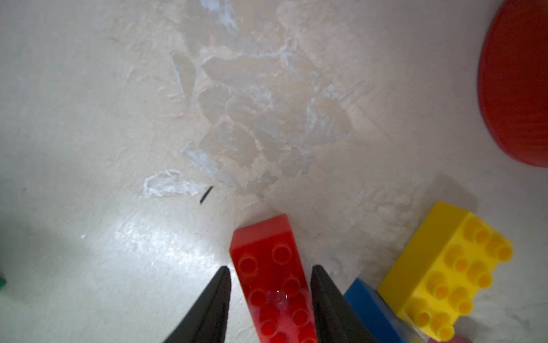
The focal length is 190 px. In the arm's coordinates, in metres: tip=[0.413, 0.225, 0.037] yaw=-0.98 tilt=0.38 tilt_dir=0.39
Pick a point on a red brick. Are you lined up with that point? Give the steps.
Red brick: at (273, 282)
Spot straight below the gripper: (272, 279)
Offset right in the image ≈ 0.000 m
Offset up in the image ≈ 0.002 m
Image right, in the arm's axes = (cos(yaw), sin(yaw)) = (cos(-0.98), sin(-0.98)) = (0.557, -0.830)
Image up, in the arm's axes = (-sin(yaw), cos(yaw)) = (0.830, 0.557)
Move = offset right × image right + offset up × image up = 0.000 × (0.557, -0.830) + 0.002 × (0.830, 0.557) = (0.002, 0.001) m
Goal = tip + move = (0.413, 0.225) + (0.002, 0.001) = (0.415, 0.226) m
Length of the move = √(0.002² + 0.001²) = 0.002 m
Lined up (within 0.02 m)? 0.002 < 0.02, so yes
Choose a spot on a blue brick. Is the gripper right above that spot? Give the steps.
Blue brick: at (364, 305)
Spot straight below the gripper: (272, 279)
Offset right in the image ≈ 0.052 m
Offset up in the image ≈ -0.020 m
Image right, in the arm's axes = (cos(yaw), sin(yaw)) = (cos(-0.98), sin(-0.98)) = (0.557, -0.830)
Image up, in the arm's axes = (-sin(yaw), cos(yaw)) = (0.830, 0.557)
Move = offset right × image right + offset up × image up = 0.052 × (0.557, -0.830) + (-0.020) × (0.830, 0.557) = (0.012, -0.054) m
Goal = tip + move = (0.413, 0.225) + (0.012, -0.054) = (0.425, 0.171) m
Length of the move = √(0.012² + (-0.054)²) = 0.055 m
Lined up (within 0.02 m)? 0.055 ≥ 0.02, so no
